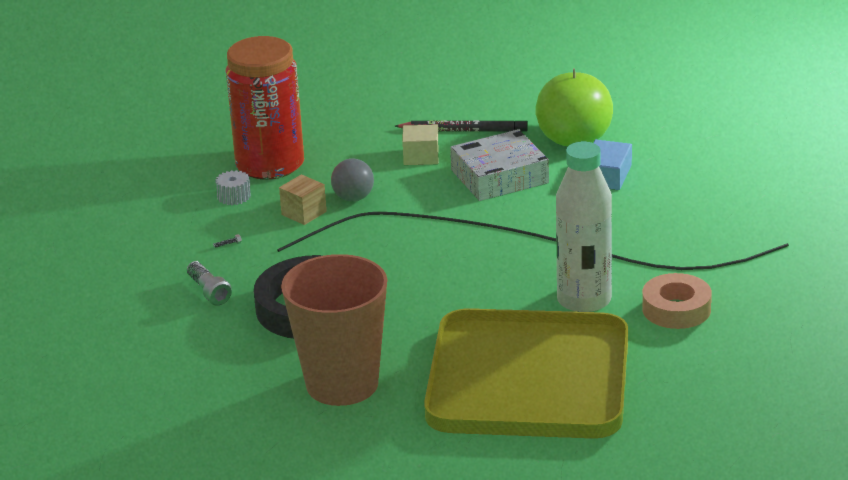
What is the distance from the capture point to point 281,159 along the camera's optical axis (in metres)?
2.167

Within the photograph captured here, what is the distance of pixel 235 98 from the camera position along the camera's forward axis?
213.9 centimetres

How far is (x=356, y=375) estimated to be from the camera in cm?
183.3

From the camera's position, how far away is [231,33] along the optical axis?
2.468 meters

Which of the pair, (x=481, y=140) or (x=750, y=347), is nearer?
(x=750, y=347)

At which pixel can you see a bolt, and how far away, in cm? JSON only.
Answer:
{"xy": [210, 284], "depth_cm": 198.0}

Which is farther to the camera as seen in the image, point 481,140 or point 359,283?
point 481,140

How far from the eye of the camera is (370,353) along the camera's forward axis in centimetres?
182.9

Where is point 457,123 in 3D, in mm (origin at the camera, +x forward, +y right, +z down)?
(2243, 35, -122)

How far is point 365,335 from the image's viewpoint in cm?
181.1

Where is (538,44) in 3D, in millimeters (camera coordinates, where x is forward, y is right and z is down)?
(2411, 128, -219)

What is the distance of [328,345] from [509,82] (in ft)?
2.021

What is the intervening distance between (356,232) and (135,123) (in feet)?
1.113

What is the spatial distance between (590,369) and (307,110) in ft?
1.857

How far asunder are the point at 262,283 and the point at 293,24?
582 millimetres

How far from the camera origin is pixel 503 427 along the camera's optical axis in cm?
180.1

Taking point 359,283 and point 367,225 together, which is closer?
point 359,283

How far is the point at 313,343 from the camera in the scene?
1.811 metres
